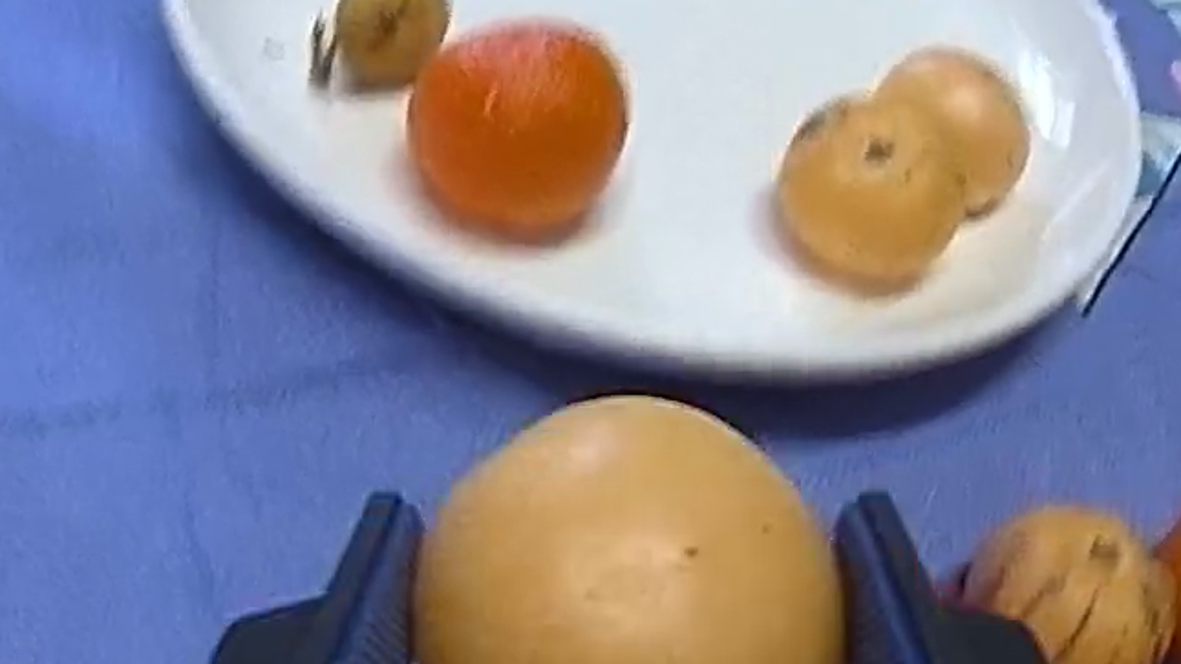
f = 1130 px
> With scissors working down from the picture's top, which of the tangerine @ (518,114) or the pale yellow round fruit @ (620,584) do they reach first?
the tangerine
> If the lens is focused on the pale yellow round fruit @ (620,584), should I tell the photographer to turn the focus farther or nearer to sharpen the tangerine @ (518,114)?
farther
